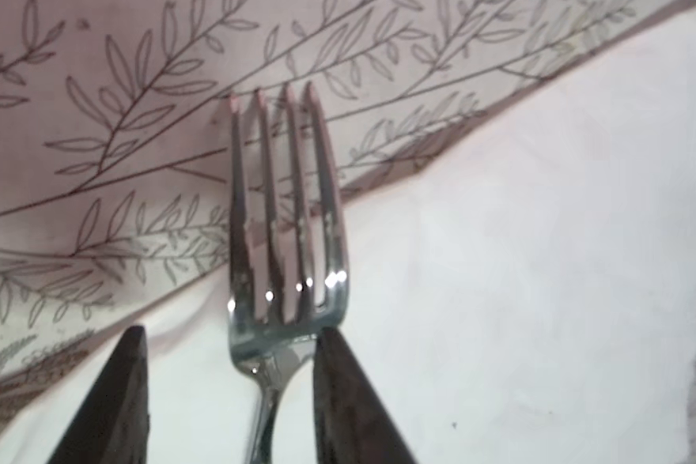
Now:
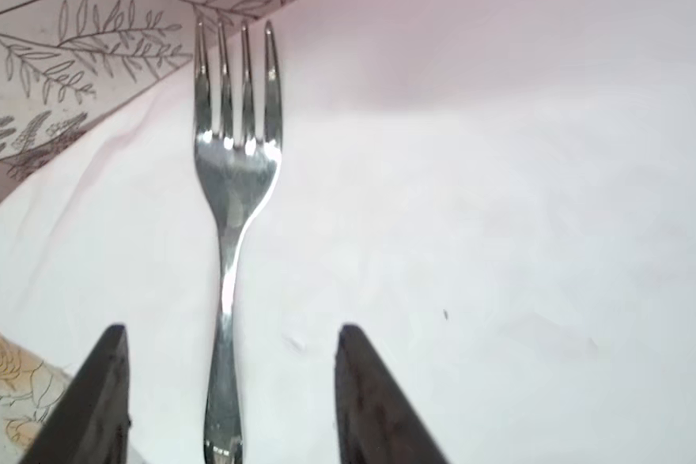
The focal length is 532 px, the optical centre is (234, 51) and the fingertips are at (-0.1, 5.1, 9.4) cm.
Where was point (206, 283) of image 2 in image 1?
[241, 456]
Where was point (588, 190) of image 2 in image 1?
[582, 303]
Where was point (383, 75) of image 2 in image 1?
[453, 238]
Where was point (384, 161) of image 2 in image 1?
[433, 318]
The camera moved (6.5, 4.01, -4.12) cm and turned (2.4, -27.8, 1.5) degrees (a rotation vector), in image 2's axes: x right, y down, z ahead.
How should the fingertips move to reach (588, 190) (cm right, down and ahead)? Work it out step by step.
In image 1: (582, 303)
Lens distortion: small
Corrected for the turn = (582, 303) rotated by (-2.4, 27.8, -1.5) degrees = (1239, 513)
Shift in x = 1239 − 588 = 651 px
Pixels from centre = 1239 − 234 = 1005 px
Depth = (focal length × move right − pixels from centre × move ahead) ÷ shift = (532 × 6.5 − 1005 × (-4.12)) ÷ 651 = (3458 − (-4140.6)) ÷ 651 = 7598.6 ÷ 651 = 11.7 cm
Right of the camera ≈ 7.8 cm
Down from the camera ≈ 2.9 cm
From the fingertips = (right, down, depth) − fingertips = (7.8, 2.9, 11.7) − (-0.1, 5.1, 9.4) = (7.9, -2.2, 2.3) cm
Between the fingers? no
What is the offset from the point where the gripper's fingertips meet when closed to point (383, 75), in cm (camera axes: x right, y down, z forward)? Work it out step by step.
In image 1: (453, 238)
Lens distortion: small
Corrected for the turn = (453, 238) rotated by (-2.4, 27.8, -1.5) degrees = (892, 343)
Shift in x = 892 − 383 = 509 px
Pixels from centre = 892 − 234 = 658 px
Depth = (focal length × move right − pixels from centre × move ahead) ÷ shift = (532 × 6.5 − 658 × (-4.12)) ÷ 509 = (3458 − (-2710.96)) ÷ 509 = 6168.96 ÷ 509 = 12.1 cm
Right of the camera = (x − centre x) × depth ÷ focal length = (383 − 234) × 12.1 ÷ 532 = 3.4 cm
Down from the camera = (y − centre y) × depth ÷ focal length = (75 − 51) × 12.1 ÷ 532 = 0.5 cm
From the fingertips = (right, down, depth) − fingertips = (3.4, 0.5, 12.1) − (-0.1, 5.1, 9.4) = (3.5, -4.6, 2.7) cm
Between the fingers? no
